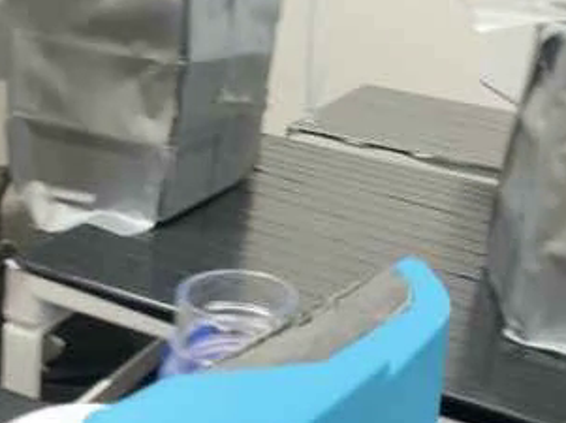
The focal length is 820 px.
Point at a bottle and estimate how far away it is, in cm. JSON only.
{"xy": [230, 303], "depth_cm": 24.3}
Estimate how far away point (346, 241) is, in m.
0.38
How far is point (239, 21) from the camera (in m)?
0.38
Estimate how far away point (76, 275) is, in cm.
30.7
